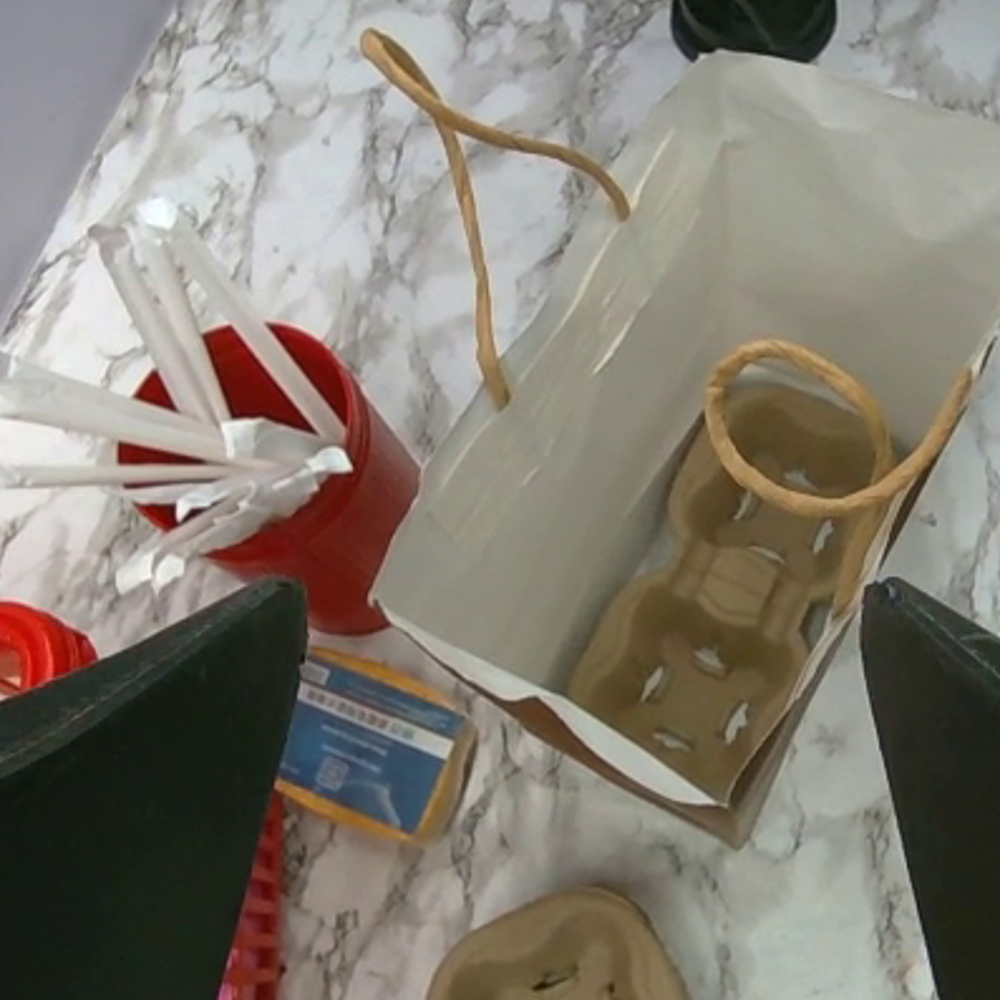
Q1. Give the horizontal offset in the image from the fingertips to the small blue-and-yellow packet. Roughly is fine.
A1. Roughly 113 mm left for the small blue-and-yellow packet.

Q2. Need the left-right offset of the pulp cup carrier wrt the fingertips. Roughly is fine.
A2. About 59 mm right.

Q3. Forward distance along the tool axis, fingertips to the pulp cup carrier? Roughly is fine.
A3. The pulp cup carrier: 184 mm.

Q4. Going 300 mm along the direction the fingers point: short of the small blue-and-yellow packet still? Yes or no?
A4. No.

